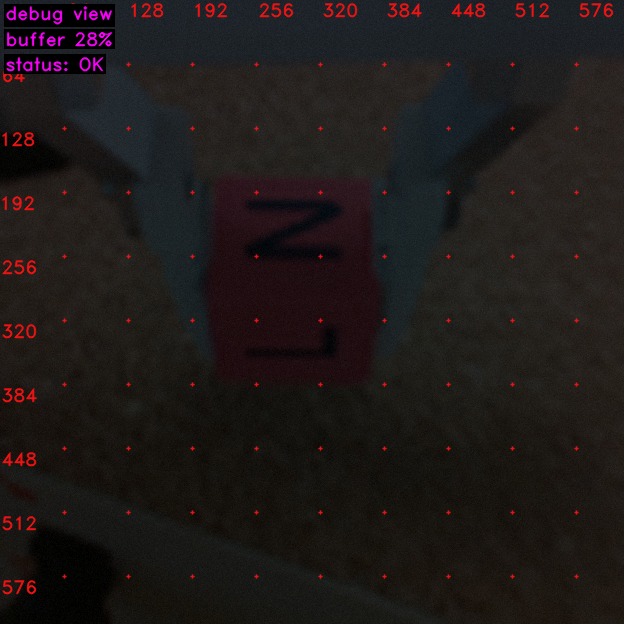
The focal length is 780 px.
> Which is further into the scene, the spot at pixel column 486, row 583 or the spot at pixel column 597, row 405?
The spot at pixel column 597, row 405.
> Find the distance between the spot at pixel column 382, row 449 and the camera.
24.4cm.
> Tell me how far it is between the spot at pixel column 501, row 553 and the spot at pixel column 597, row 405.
6.4cm.
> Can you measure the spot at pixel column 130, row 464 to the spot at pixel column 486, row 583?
10.9cm.
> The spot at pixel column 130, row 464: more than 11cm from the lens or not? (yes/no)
Yes.
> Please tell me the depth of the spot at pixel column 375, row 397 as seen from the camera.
25.4cm.
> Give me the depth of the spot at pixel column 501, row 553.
22.9cm.
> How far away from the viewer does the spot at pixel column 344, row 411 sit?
25.0cm.
